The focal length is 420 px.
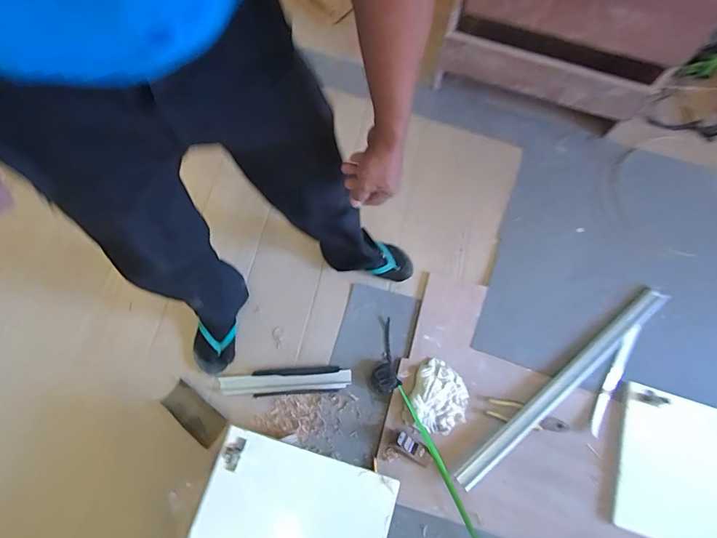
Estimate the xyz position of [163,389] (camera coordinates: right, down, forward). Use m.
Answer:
(-0.505, 0.311, 1.089)

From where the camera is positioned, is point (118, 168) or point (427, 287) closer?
point (118, 168)

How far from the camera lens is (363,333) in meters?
1.142

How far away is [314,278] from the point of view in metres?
1.202

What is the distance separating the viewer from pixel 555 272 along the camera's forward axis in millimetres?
1270

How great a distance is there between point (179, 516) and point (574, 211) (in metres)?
1.308

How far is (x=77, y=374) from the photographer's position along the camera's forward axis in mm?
1167

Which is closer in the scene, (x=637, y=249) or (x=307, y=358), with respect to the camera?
(x=307, y=358)

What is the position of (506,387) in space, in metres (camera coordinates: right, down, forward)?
(0.382, 0.305, 1.087)

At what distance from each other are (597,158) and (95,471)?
1679 millimetres

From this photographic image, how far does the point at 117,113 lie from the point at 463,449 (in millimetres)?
981

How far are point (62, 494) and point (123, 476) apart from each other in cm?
14.8

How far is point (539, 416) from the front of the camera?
106.5 centimetres

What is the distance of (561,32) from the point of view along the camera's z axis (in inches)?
41.91

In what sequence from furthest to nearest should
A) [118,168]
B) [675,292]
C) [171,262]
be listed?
[675,292], [171,262], [118,168]

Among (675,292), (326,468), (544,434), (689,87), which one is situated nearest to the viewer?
(326,468)

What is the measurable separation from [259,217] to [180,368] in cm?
46.4

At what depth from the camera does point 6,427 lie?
1088 mm

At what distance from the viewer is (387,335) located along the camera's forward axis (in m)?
1.140

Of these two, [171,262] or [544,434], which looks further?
[544,434]

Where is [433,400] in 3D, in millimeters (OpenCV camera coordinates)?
(190, 331, 1061)

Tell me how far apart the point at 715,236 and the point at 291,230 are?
119.8cm

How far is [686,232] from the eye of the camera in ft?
3.918
